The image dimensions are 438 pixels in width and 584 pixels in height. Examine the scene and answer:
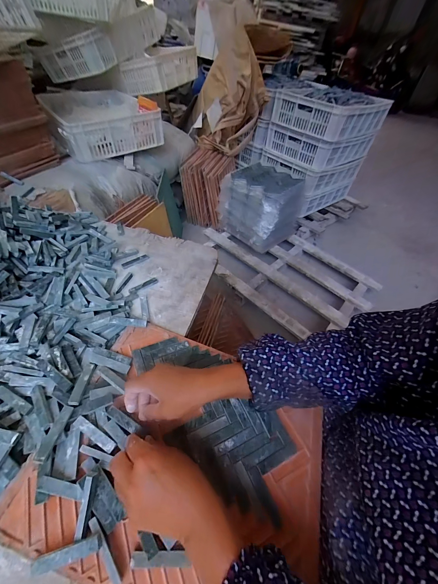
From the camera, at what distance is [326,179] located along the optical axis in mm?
1447

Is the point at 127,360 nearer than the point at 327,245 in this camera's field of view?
Yes

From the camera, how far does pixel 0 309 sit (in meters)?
0.408

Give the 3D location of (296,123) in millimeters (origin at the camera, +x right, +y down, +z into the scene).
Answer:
(435, -940, 1366)

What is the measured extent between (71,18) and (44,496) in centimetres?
148.8

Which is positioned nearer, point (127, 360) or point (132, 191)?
point (127, 360)

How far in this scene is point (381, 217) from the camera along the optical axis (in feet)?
5.693

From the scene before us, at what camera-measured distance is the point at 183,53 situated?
1498 mm

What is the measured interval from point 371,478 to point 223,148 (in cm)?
171.1

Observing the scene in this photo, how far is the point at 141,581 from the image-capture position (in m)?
0.257

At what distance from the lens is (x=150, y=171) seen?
1145 mm

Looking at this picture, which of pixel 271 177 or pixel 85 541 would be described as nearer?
pixel 85 541

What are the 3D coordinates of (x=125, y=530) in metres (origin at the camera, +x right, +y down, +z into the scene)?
(-0.106, 0.270, 0.277)

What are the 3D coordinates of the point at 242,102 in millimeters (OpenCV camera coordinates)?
(145, -1172, 1515)

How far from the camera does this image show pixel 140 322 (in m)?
0.435

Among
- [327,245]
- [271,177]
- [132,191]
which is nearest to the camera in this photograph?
[132,191]

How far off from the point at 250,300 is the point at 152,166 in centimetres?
79.1

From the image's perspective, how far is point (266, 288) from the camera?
46.39 inches

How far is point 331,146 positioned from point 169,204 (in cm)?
89.1

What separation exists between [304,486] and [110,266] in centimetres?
52.1

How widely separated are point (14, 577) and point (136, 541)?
117 millimetres

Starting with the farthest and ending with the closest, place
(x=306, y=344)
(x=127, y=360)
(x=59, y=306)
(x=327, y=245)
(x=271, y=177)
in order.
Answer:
1. (x=327, y=245)
2. (x=271, y=177)
3. (x=59, y=306)
4. (x=127, y=360)
5. (x=306, y=344)

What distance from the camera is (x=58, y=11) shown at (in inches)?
36.51
